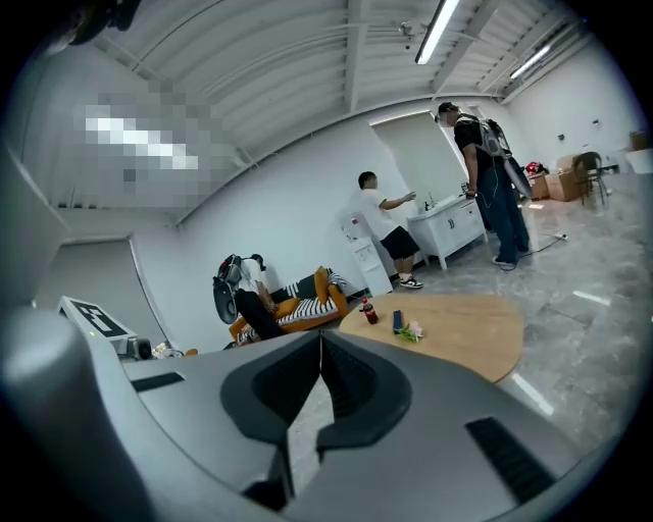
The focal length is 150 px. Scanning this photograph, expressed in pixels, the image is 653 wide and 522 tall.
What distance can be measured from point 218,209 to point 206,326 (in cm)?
241.0

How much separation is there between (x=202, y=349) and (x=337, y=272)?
3524 millimetres

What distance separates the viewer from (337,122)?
6.993 ft

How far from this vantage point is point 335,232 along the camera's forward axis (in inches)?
91.36

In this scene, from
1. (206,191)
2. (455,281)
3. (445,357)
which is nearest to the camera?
(445,357)

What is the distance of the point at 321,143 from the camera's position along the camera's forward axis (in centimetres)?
218.9

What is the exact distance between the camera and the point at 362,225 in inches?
80.27

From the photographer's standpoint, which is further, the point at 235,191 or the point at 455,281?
the point at 235,191

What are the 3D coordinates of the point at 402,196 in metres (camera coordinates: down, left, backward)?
(-0.981, -1.243, -2.197)

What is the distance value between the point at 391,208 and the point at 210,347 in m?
4.313

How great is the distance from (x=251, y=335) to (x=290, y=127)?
3182mm

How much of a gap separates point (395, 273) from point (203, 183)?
11.885 ft

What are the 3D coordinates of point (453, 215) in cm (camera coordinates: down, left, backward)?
(-57.6, -175.2, -169.3)

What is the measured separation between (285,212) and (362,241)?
126.8 centimetres

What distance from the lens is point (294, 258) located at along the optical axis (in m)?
2.393

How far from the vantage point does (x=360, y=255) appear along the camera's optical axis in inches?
79.00

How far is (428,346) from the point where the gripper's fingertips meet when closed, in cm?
67.5

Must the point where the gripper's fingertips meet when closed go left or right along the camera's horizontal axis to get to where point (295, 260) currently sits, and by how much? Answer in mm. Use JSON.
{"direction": "left", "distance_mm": 440}

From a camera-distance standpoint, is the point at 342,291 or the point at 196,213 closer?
the point at 342,291

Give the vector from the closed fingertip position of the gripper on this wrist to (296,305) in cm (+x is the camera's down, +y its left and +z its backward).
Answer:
(61.5, 38.1, -200.7)

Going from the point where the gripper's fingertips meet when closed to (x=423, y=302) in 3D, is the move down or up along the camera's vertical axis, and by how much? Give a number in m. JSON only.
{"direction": "down", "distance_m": 0.206}

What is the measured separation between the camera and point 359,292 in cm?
238.0

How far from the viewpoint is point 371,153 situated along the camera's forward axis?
7.097 feet

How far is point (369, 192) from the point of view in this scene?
1.806 meters

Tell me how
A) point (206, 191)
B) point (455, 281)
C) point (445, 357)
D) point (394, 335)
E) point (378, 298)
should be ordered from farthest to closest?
point (206, 191) > point (455, 281) > point (378, 298) > point (394, 335) > point (445, 357)

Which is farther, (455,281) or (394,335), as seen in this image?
(455,281)

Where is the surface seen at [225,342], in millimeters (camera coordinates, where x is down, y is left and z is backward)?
(1732, 2014, -2645)
